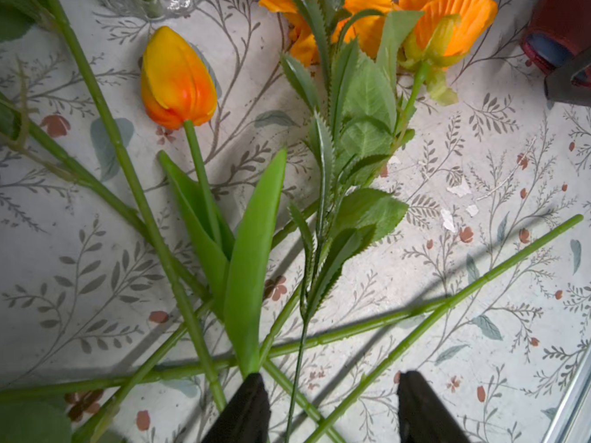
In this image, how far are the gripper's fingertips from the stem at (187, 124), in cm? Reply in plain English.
About 13.0cm.
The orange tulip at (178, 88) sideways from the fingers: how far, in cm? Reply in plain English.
My estimate is 7.2cm to the left.
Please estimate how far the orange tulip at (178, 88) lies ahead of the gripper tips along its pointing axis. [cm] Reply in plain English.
Something like 9.0cm.
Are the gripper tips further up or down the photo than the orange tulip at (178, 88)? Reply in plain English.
The gripper tips are further down in the photo.
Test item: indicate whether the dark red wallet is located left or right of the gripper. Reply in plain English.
For the dark red wallet, it's right.
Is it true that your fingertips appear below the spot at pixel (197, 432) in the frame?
No.
